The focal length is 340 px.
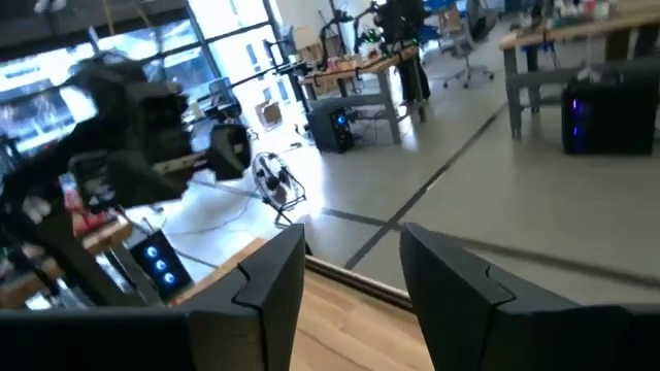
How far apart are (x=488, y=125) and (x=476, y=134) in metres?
0.222

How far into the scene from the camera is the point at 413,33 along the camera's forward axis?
3.825 metres

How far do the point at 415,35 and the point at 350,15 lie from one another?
31.56 inches

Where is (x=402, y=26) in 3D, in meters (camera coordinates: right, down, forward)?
(0.835, -1.753, 3.753)

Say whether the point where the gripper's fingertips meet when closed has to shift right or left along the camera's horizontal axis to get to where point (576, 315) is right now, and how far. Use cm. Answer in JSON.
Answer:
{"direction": "right", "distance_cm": 2.3}

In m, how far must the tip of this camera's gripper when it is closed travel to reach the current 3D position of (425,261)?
0.026

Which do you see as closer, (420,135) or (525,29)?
(525,29)

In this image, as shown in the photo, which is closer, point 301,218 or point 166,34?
point 301,218

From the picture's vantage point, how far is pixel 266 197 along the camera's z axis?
9.225 feet

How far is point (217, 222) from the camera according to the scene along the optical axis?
3343 mm

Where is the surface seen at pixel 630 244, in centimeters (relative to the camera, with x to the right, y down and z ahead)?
(148.0, 30.6, 162.6)

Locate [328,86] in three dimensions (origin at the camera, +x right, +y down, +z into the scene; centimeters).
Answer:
(0.1, -119.0, 415.0)

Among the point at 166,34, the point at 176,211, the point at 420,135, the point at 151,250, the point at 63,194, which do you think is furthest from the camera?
the point at 166,34

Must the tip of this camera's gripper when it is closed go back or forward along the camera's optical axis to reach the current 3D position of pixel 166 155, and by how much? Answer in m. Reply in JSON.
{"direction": "forward", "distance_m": 0.250}

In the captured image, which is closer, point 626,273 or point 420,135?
point 626,273

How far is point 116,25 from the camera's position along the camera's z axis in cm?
434.3

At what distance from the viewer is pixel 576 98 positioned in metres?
2.247

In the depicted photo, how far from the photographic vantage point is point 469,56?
5.034 m

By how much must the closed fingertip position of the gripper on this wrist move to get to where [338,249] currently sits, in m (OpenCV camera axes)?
(0.061, 0.447, 2.214)

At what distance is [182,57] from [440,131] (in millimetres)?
3787

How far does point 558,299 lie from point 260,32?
593.8 cm

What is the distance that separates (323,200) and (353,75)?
1.424 metres

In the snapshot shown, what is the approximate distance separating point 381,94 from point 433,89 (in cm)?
197.2

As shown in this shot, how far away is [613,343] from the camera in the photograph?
0.039m

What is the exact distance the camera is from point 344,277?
758mm

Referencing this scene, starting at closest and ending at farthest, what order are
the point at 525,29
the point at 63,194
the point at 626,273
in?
the point at 63,194, the point at 626,273, the point at 525,29

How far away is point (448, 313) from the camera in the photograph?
77mm
